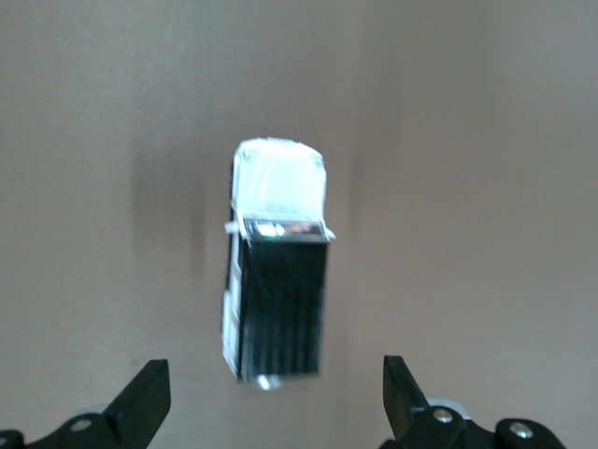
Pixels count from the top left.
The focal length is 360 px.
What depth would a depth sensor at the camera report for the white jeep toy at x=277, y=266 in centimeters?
approx. 15.0cm
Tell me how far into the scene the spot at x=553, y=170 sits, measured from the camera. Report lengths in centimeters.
approx. 26.6cm
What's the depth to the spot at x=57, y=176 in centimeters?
approx. 18.8cm
